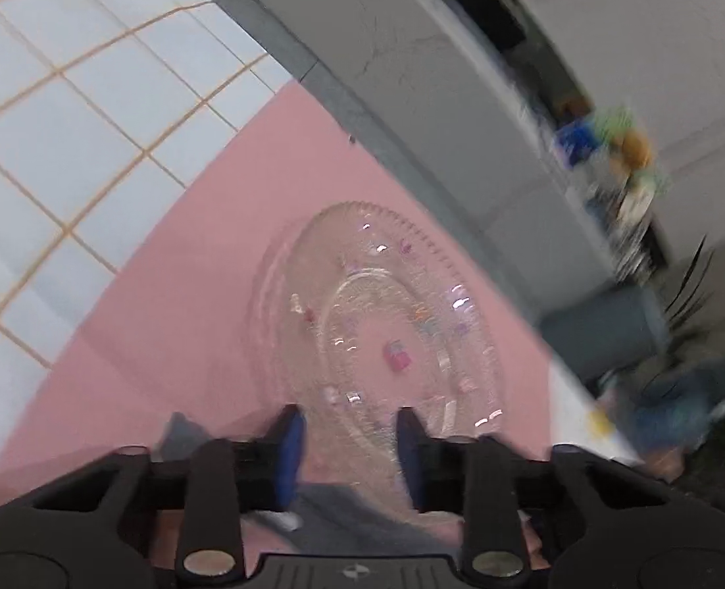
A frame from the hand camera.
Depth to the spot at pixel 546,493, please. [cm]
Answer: 9.1 centimetres from the camera.
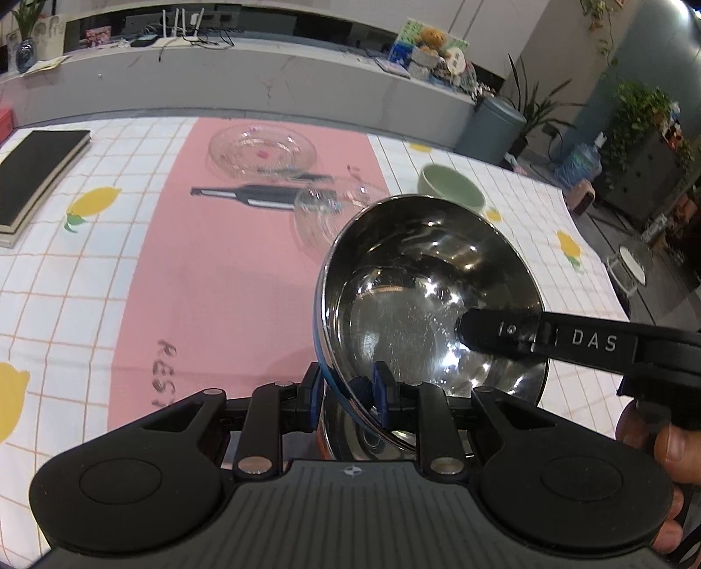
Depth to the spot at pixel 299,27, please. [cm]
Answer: 120.5 centimetres from the camera.
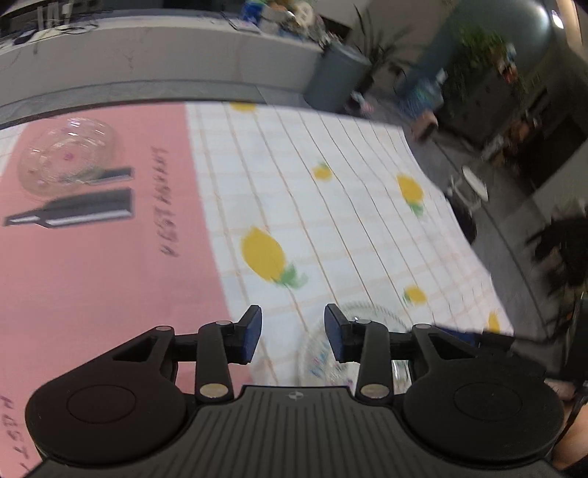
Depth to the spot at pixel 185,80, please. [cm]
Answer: 114.1 centimetres from the camera.
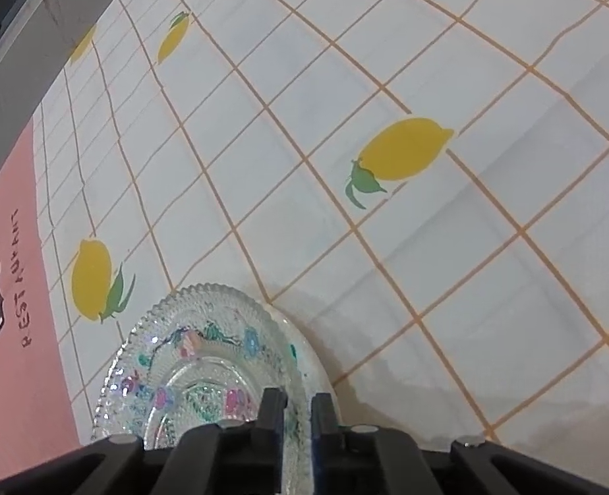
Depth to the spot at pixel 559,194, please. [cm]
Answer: 16.1 centimetres from the camera.
